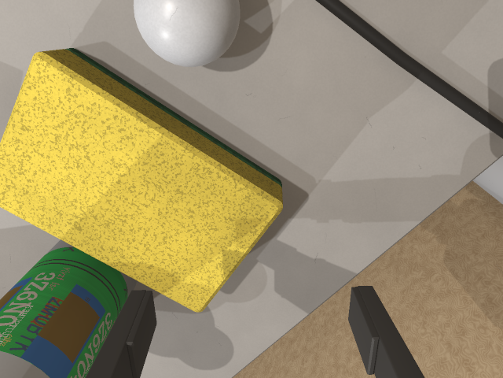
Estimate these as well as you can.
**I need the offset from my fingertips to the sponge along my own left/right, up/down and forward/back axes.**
Estimate: 2.0 in left, 1.0 in up and 1.9 in forward.

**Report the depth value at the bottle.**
Close to 5.9 in.

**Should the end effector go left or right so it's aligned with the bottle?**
Going by the photo, left.

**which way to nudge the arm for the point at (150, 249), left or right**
Should be left.

